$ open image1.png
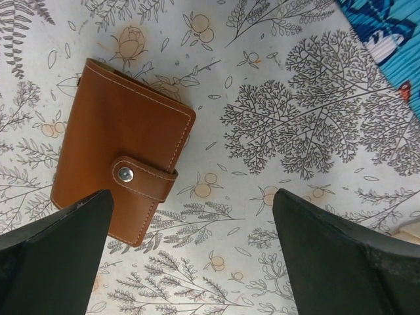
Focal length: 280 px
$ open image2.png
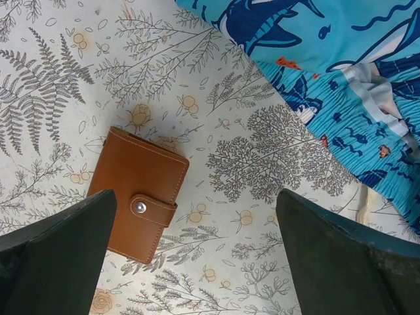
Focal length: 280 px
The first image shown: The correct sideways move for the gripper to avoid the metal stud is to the right.
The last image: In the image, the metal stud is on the left.
